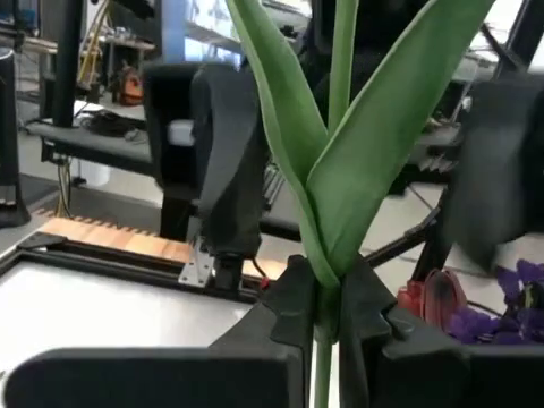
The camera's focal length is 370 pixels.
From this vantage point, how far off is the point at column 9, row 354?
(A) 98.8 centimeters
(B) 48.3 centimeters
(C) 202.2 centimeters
B
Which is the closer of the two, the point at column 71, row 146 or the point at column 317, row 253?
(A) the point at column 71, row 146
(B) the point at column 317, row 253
B
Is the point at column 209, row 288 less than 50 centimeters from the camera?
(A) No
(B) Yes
A
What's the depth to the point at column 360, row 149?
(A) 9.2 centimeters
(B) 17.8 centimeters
A
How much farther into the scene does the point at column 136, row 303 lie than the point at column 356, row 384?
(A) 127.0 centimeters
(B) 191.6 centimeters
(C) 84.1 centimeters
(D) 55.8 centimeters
D
